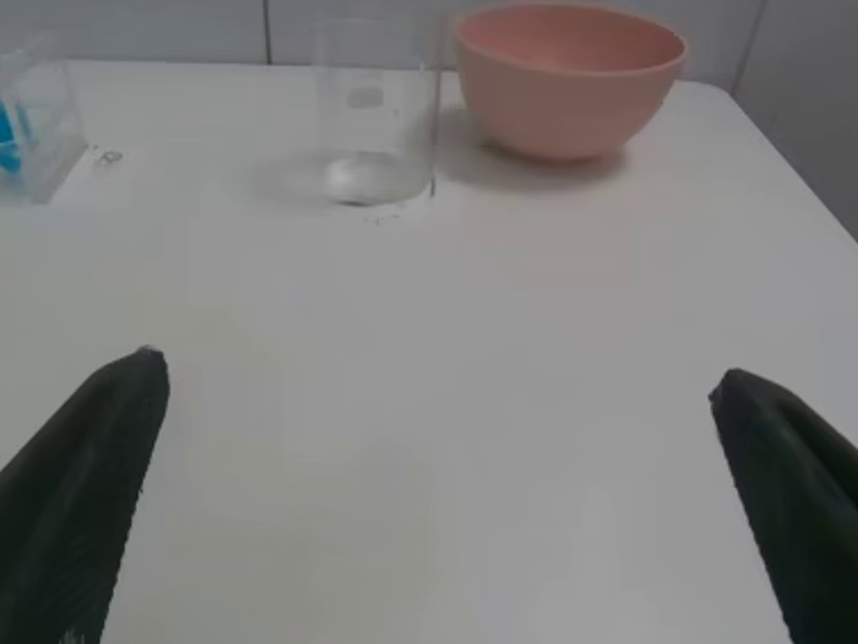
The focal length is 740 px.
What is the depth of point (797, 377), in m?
0.34
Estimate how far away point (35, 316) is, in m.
0.36
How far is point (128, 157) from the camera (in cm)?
48.9
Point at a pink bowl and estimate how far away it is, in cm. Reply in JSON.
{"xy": [602, 78], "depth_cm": 41.7}
